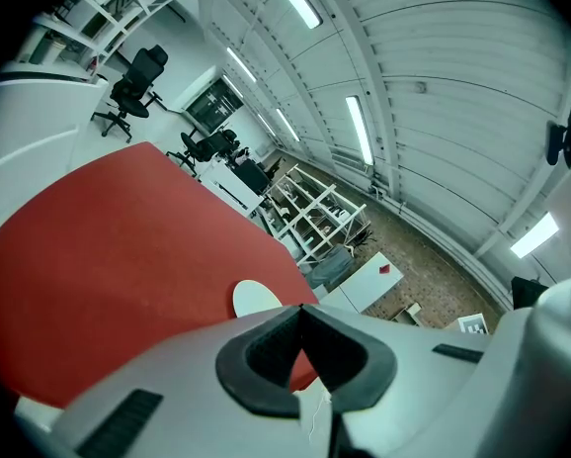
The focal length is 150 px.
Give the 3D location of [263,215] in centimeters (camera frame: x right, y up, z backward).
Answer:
(-61.7, 38.4, -409.4)

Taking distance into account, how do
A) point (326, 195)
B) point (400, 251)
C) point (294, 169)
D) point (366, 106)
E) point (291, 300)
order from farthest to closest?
point (294, 169), point (326, 195), point (400, 251), point (366, 106), point (291, 300)

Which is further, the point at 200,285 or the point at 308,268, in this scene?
the point at 308,268

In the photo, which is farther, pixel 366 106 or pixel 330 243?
pixel 330 243

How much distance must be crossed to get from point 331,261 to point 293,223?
123.9 centimetres

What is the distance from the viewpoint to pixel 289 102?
3456 millimetres

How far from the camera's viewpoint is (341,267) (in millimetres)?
2326

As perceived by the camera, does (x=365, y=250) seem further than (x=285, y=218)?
No

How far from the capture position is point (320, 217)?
3619mm

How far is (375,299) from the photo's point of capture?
1.682 metres

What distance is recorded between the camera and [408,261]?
6.962ft

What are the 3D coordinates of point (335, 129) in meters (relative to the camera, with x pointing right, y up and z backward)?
(1.096, 2.273, -2.902)

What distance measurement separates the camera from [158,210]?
23.9cm

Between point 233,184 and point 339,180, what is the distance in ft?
12.781

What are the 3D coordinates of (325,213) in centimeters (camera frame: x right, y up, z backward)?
(89.8, 36.1, -326.2)

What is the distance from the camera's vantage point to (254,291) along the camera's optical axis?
304 mm

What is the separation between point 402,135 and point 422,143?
0.322 meters

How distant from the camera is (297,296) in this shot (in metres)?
0.482

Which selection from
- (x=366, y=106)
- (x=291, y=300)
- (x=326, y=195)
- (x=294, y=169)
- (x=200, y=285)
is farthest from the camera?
(x=294, y=169)

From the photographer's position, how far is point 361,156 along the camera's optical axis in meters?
2.822

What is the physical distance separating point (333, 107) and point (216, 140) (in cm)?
230.0

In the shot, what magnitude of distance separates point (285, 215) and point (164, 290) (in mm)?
3463

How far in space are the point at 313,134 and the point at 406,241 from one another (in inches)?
148.33
